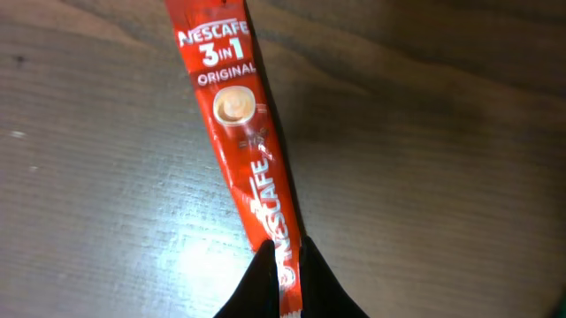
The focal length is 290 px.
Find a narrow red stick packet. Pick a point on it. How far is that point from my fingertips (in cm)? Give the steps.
Where the fingertips would meet: pixel (279, 262), depth ≈ 9.5 cm
Narrow red stick packet: pixel (210, 22), depth ≈ 12.2 cm
Ahead = object depth − fingertip depth = 12.2 − 9.5 = 2.7 cm
Right of the fingertips ≈ -2.9 cm
Down from the fingertips ≈ -9.2 cm
Total distance = √(ahead² + right² + down²) = √(2.7² + (-2.9)² + (-9.2)²) = 10.0 cm
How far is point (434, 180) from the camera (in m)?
0.141
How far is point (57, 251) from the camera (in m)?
0.148
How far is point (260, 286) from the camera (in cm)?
6.4
